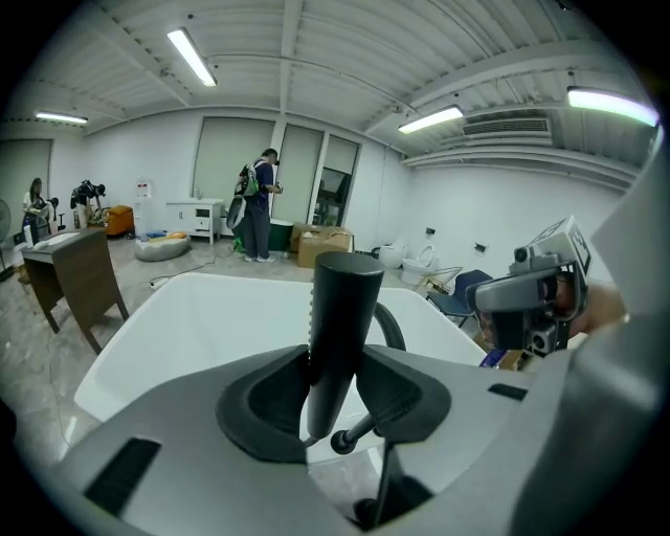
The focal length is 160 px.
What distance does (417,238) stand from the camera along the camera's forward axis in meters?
3.409

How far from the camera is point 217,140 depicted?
2203 millimetres

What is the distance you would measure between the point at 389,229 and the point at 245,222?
11.297 feet

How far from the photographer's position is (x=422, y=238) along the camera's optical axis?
3.259 metres

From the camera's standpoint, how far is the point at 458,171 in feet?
7.621

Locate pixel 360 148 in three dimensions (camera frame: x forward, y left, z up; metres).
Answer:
(3.013, -0.667, 2.753)

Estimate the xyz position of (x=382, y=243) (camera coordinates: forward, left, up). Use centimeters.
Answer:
(412.0, -139.7, 71.0)

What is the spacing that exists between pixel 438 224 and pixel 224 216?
4.503 m

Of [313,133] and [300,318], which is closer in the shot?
[300,318]

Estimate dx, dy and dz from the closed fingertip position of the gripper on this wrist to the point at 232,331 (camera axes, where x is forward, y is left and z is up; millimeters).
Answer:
(666, 565, -299)

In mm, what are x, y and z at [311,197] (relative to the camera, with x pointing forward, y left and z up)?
(3299, 438, 1608)

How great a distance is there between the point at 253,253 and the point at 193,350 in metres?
1.866

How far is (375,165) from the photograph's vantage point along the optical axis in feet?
10.645

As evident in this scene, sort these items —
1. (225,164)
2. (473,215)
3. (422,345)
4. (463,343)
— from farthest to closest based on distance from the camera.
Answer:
(225,164) → (473,215) → (422,345) → (463,343)

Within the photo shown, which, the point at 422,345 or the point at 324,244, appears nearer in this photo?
the point at 422,345

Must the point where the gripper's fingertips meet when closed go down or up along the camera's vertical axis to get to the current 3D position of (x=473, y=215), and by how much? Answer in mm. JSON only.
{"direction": "up", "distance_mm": 1012}

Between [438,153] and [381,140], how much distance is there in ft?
4.089

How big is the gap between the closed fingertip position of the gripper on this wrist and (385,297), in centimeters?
101.3

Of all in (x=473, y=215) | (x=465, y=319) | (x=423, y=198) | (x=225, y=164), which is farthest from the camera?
(x=423, y=198)

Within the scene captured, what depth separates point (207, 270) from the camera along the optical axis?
69.01 inches

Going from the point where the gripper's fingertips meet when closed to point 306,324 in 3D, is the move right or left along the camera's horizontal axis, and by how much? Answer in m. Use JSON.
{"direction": "left", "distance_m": 0.158}

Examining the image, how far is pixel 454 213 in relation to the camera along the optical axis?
2488 millimetres

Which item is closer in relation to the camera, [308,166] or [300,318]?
[300,318]

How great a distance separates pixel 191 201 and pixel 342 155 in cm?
323.4

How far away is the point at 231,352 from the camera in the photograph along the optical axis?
0.781 metres

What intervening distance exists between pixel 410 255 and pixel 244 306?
3702 millimetres

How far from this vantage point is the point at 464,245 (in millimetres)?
2315
